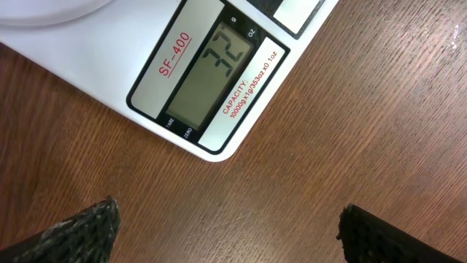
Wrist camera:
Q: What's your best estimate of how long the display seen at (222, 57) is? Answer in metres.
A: 0.052 m
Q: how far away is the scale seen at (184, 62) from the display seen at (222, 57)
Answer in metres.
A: 0.019 m
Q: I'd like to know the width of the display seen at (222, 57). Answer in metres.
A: 0.019 m
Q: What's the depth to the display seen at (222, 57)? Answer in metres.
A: 0.117 m
